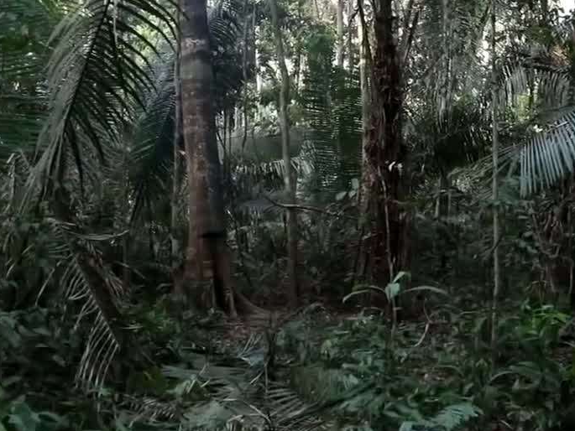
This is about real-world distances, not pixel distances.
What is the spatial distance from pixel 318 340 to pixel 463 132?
251cm

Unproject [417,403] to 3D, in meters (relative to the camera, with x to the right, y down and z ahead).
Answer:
(0.65, 0.94, 4.10)

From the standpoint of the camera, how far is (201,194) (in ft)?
26.5

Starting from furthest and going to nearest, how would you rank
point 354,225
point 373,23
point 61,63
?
point 354,225, point 373,23, point 61,63

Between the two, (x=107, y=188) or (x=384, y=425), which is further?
(x=107, y=188)

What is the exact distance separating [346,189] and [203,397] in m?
4.84

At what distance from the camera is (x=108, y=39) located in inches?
175

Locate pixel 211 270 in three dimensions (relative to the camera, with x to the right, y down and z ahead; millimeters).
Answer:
(-734, 531, 8047)

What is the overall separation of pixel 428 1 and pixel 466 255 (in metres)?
2.99

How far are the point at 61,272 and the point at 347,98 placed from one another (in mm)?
4863

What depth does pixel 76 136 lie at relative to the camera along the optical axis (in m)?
4.40

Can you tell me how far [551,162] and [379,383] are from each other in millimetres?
1467

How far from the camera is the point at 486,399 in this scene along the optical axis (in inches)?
168

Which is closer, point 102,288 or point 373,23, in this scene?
point 102,288

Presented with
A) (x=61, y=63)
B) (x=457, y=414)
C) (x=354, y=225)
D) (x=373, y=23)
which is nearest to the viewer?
(x=457, y=414)

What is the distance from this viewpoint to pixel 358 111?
9.00 meters

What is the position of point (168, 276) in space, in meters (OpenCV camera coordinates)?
(-1.34, 0.69, 9.42)

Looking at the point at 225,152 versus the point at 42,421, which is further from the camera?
the point at 225,152

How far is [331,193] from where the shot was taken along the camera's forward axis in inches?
378

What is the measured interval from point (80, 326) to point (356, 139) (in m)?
5.00

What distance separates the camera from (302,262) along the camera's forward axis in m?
9.81

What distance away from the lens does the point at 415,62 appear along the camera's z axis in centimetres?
923

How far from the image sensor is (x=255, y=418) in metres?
4.44
